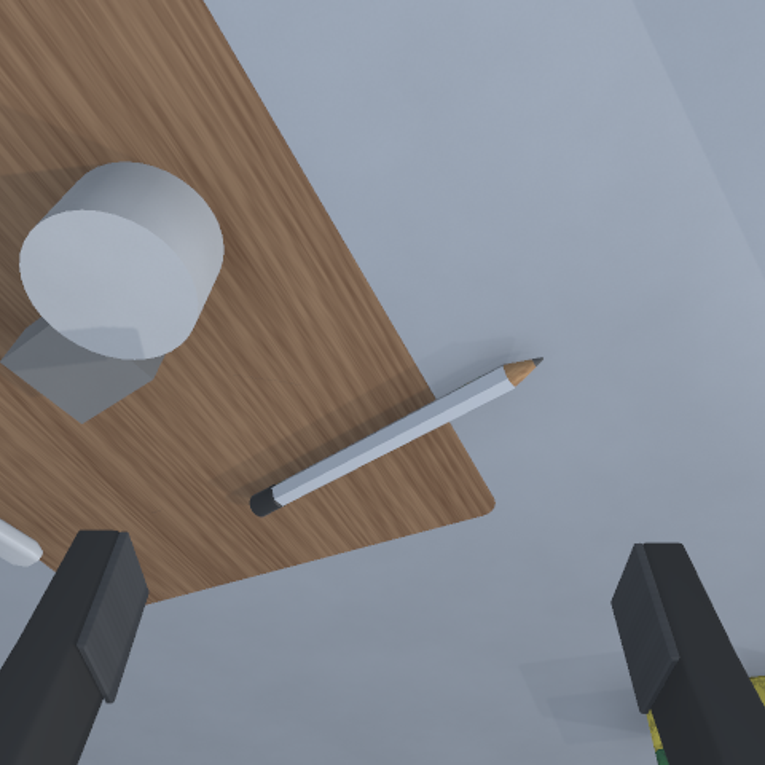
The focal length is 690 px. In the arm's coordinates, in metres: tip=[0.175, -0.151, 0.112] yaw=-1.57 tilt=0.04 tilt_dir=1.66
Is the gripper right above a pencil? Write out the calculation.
Pencil: at (394, 435)
Spot straight below the gripper: (403, 245)
Gap right in the picture ≈ 0.000 m
Gap up in the picture ≈ -0.080 m
Picture right, in the arm's axes = (cos(yaw), sin(yaw)) = (cos(-1.57), sin(-1.57)) = (0.001, -1.000)
Picture up, in the arm's axes = (-sin(yaw), cos(yaw)) = (1.000, 0.001)
Move = gap right × picture right + gap up × picture up = 0.000 × (0.001, -1.000) + (-0.080) × (1.000, 0.001) = (-0.080, 0.000) m
New position = tip + move = (0.175, -0.151) + (-0.080, 0.000) = (0.095, -0.151) m
Distance to move = √((-0.080)² + 0.000²) = 0.080 m
Lined up (within 0.02 m)? 0.080 ≥ 0.02, so no
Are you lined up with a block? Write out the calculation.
Block: at (75, 372)
Spot straight below the gripper: (403, 245)
Gap right in the picture ≈ -0.115 m
Gap up in the picture ≈ -0.045 m
Picture right, in the arm's axes = (cos(yaw), sin(yaw)) = (cos(-1.57), sin(-1.57)) = (0.001, -1.000)
Picture up, in the arm's axes = (-sin(yaw), cos(yaw)) = (1.000, 0.001)
Move = gap right × picture right + gap up × picture up = -0.115 × (0.001, -1.000) + (-0.045) × (1.000, 0.001) = (-0.045, 0.115) m
New position = tip + move = (0.175, -0.151) + (-0.045, 0.115) = (0.130, -0.036) m
Distance to move = √((-0.045)² + 0.115²) = 0.123 m
Lined up (within 0.02 m)? 0.123 ≥ 0.02, so no
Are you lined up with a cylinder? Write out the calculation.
Cylinder: at (123, 262)
Spot straight below the gripper: (403, 245)
Gap right in the picture ≈ -0.081 m
Gap up in the picture ≈ 0.009 m (measured in the arm's xy plane; from this camera angle, the point appears below the landing spot)
Picture right, in the arm's axes = (cos(yaw), sin(yaw)) = (cos(-1.57), sin(-1.57)) = (0.001, -1.000)
Picture up, in the arm's axes = (-sin(yaw), cos(yaw)) = (1.000, 0.001)
Move = gap right × picture right + gap up × picture up = -0.081 × (0.001, -1.000) + 0.009 × (1.000, 0.001) = (0.009, 0.081) m
New position = tip + move = (0.175, -0.151) + (0.009, 0.081) = (0.184, -0.070) m
Distance to move = √(0.009² + 0.081²) = 0.081 m
Lined up (within 0.02 m)? 0.081 ≥ 0.02, so no
